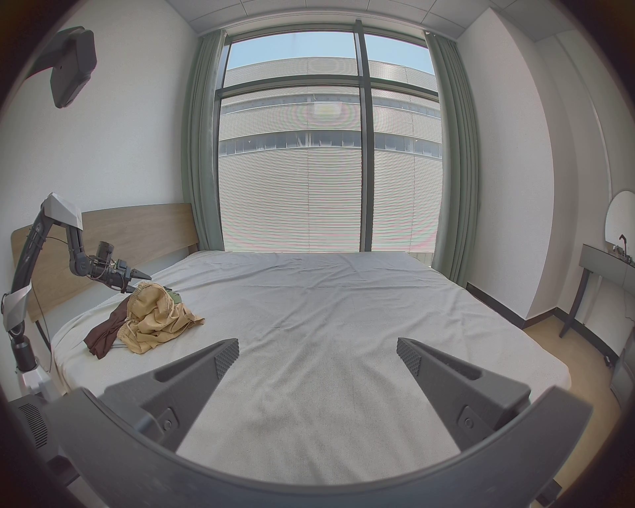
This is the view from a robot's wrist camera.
Q1. Tell me how far into the scene pixel 363,225 sits, measured from the camera. Use meters. Round it. Leave out the unit.
A1. 1.5

Q2. Distance of pixel 279,255 from the lens (meters)? Round it. Leave out the unit.
A2. 1.4

Q3. How far apart are pixel 326,190 and pixel 363,225 in real space, point to point (meters)? Round it. Leave out the unit.
A3. 0.5

